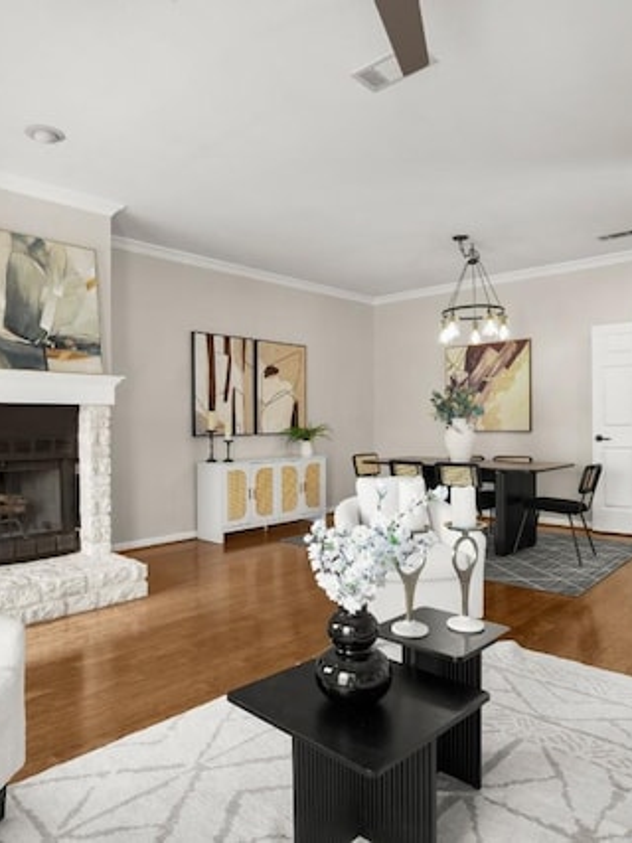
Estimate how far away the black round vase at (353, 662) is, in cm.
179.4
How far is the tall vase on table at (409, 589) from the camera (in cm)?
217.4
